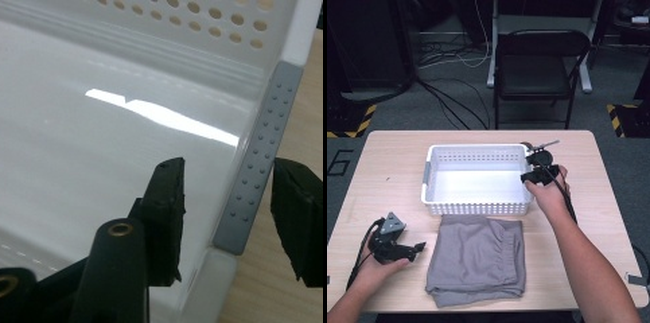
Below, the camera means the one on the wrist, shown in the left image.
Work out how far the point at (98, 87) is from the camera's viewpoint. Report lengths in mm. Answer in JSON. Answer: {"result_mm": 225}
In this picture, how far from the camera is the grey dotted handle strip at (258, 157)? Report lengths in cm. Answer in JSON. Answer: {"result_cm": 10.2}
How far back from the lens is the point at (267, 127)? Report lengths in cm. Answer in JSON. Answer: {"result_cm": 10.8}
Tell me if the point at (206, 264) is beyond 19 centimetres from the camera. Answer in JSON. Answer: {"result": false}
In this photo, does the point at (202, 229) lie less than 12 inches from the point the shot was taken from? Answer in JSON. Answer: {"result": true}
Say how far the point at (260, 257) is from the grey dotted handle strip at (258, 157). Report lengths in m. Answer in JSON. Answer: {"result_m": 0.090}
